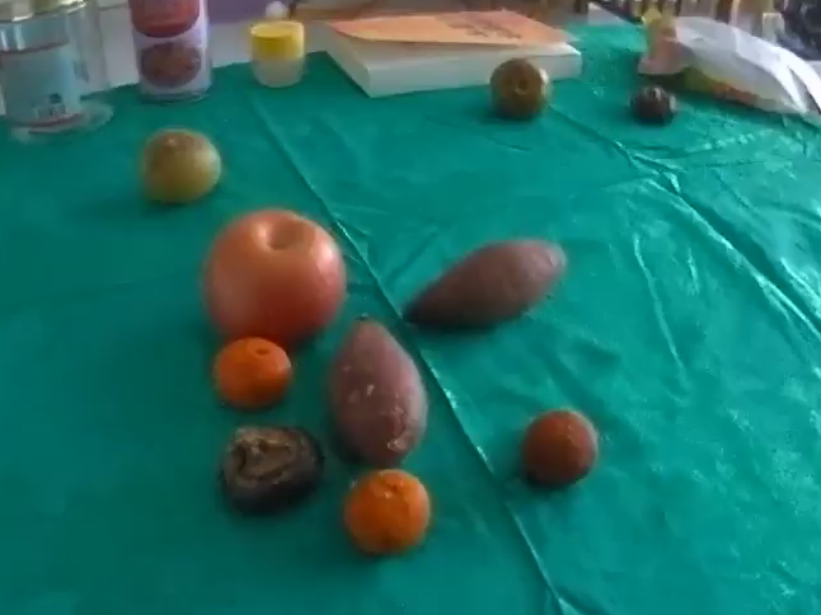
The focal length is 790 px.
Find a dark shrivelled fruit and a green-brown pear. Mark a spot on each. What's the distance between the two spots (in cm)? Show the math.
Dark shrivelled fruit: at (270, 466), depth ≈ 30.5 cm
Green-brown pear: at (181, 164), depth ≈ 46.4 cm
Offset in the image plane ≈ 18.5 cm
Depth offset = 46.4 − 30.5 = 15.9 cm
Total distance = √(offset in the image plane² + depth offset²) = √(18.5² + 15.9²) = 24.4 cm
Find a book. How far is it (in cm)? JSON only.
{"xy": [445, 59], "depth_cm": 60.4}
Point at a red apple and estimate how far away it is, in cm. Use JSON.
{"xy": [273, 276], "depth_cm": 35.0}
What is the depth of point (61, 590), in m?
0.292
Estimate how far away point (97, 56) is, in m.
0.561
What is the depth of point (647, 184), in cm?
49.7
